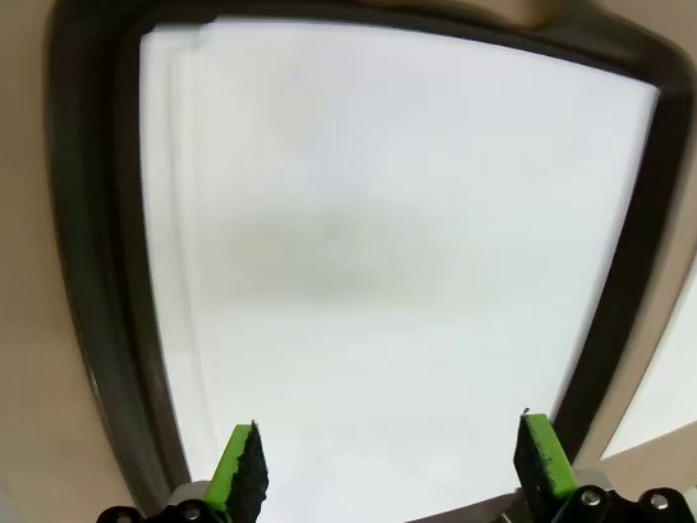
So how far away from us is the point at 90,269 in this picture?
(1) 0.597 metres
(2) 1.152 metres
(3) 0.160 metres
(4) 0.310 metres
3
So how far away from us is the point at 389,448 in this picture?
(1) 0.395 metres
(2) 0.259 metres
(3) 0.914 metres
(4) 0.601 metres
2
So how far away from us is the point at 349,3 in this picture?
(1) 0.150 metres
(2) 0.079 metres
1
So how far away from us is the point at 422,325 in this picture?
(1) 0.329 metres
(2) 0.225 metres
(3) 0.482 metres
2
